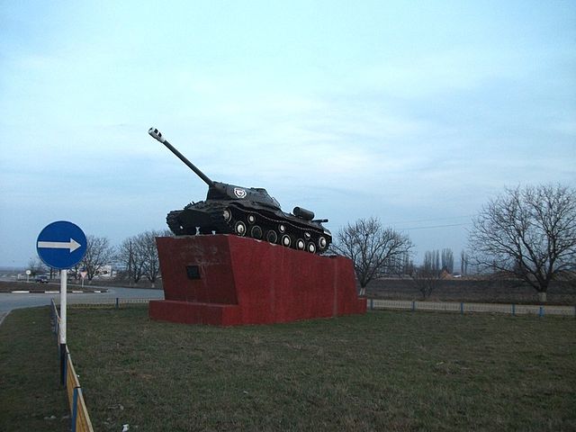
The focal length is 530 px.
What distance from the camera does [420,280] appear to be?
43781 mm

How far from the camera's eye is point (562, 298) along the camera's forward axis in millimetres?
33156

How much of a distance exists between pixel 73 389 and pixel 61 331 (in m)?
2.20

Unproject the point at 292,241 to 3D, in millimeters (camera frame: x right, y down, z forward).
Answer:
(145, 920, 18953)

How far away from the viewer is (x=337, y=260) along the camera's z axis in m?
19.5

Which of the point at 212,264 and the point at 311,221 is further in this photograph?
the point at 311,221

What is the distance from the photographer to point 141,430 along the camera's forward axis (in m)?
5.13

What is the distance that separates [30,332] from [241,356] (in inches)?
281

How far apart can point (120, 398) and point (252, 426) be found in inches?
76.3

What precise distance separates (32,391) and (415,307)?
2175cm

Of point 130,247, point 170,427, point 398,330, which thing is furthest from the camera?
point 130,247

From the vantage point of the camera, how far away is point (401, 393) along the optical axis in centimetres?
668

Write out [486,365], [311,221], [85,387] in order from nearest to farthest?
1. [85,387]
2. [486,365]
3. [311,221]

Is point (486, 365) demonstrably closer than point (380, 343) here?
Yes

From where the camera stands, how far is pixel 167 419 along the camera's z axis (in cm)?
549

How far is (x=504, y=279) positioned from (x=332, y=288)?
66.2 ft

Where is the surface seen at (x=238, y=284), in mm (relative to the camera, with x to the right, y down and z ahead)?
(-1401, 1932, 14828)

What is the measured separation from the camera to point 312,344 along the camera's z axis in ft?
37.4

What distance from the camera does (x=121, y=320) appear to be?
1642cm

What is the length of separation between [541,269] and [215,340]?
91.3 ft

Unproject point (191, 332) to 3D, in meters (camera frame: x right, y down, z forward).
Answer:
(-2.39, 2.87, 13.03)

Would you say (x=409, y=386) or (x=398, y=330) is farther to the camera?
(x=398, y=330)

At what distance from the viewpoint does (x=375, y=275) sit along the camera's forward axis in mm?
45062
